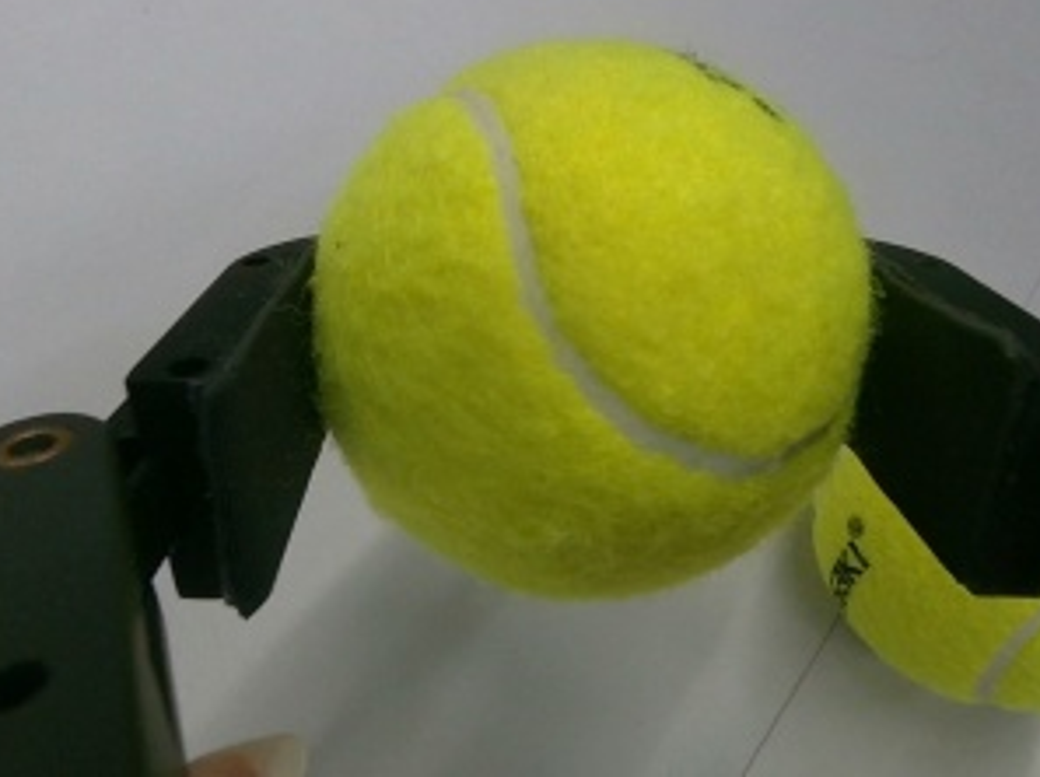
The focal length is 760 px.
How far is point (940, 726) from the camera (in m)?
0.162
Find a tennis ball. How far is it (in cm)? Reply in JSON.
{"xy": [597, 292], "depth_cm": 7.3}
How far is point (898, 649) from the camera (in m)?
0.141
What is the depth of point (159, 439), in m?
0.075
